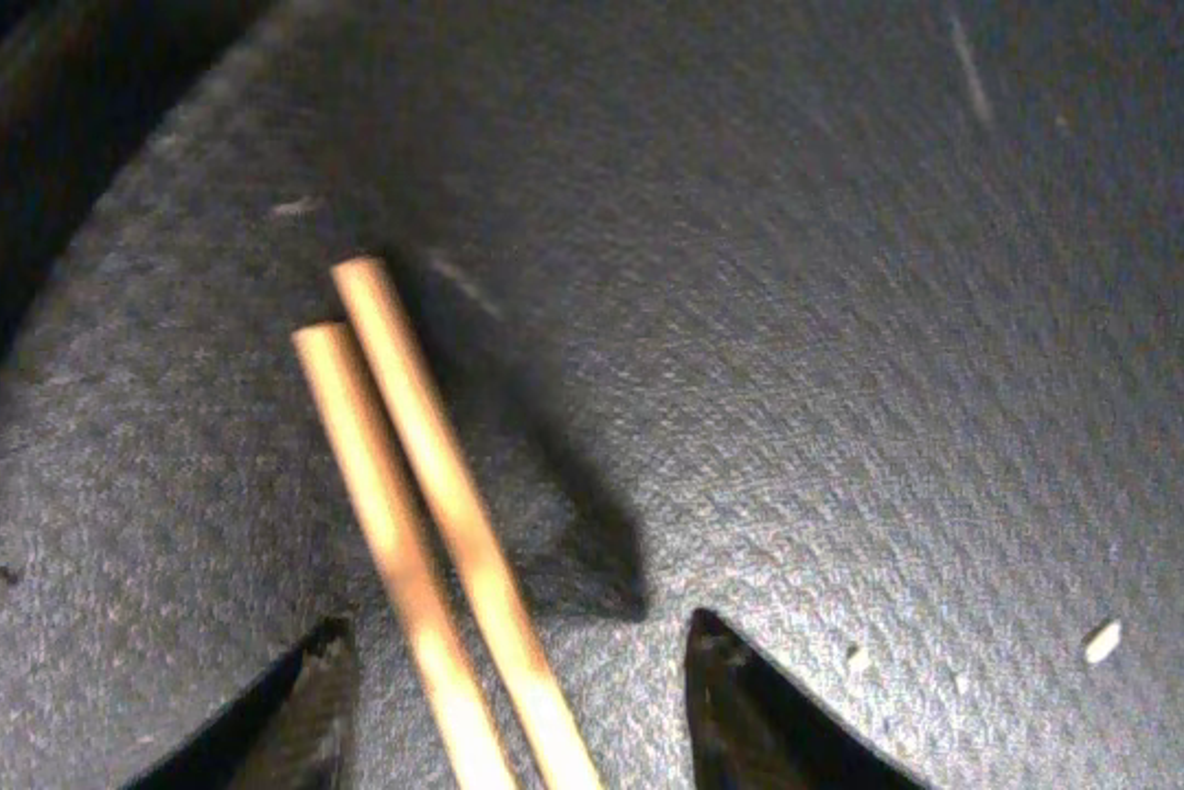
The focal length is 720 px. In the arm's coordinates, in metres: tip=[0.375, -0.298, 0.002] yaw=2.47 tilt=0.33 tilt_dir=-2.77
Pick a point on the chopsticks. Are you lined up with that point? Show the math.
Chopsticks: at (391, 475)
Spot straight below the gripper: (521, 648)
Gap right in the picture ≈ -0.016 m
Gap up in the picture ≈ 0.024 m
Picture right, in the arm's axes = (cos(yaw), sin(yaw)) = (cos(2.47), sin(2.47)) = (-0.783, 0.622)
Picture up, in the arm's axes = (-sin(yaw), cos(yaw)) = (-0.622, -0.783)
Move = gap right × picture right + gap up × picture up = -0.016 × (-0.783, 0.622) + 0.024 × (-0.622, -0.783) = (-0.002, -0.029) m
New position = tip + move = (0.375, -0.298) + (-0.002, -0.029) = (0.373, -0.327) m
Distance to move = √((-0.002)² + (-0.029)²) = 0.029 m
Lined up (within 0.02 m)? 0.029 ≥ 0.02, so no
